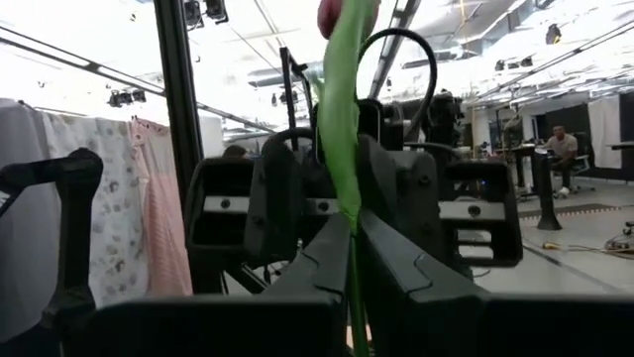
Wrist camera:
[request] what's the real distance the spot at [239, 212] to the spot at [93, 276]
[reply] Somewhere around 9.1 ft.
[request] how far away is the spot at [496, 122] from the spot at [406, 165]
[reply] Around 18.0 ft.
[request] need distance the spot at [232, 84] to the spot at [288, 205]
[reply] 15.9 ft
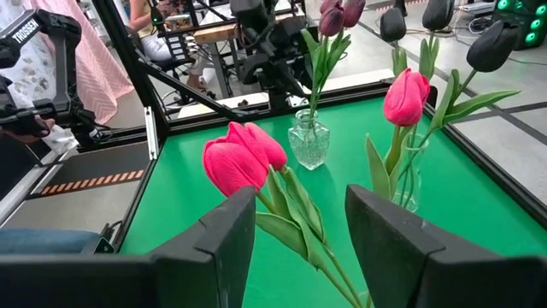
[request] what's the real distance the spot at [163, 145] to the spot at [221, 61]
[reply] Somewhere around 4.6 ft.
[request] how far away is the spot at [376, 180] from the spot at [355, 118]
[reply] Around 1.7 ft.
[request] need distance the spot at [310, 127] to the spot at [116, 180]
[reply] 6.9 ft
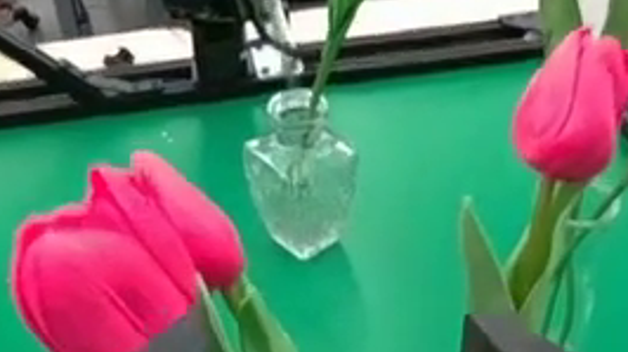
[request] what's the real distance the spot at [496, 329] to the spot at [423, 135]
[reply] Somewhere around 2.2 ft.
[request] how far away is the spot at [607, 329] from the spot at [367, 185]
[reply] Around 0.8 ft.
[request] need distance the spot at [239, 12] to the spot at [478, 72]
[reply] 0.9 ft
